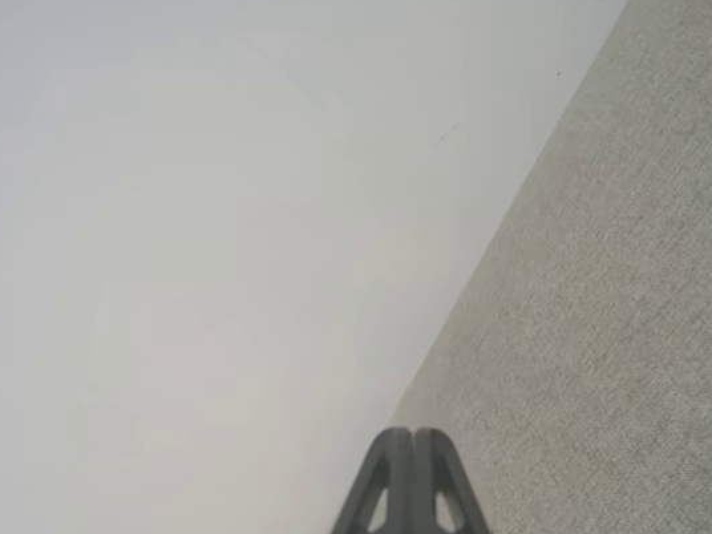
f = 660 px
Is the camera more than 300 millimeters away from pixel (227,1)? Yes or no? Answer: yes
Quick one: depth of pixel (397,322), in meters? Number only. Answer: 0.622
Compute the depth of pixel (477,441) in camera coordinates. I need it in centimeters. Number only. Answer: 28.9
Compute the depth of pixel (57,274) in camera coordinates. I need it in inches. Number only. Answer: 22.6
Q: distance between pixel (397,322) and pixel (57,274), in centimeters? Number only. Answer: 30.0
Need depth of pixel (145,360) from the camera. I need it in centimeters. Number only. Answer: 59.0
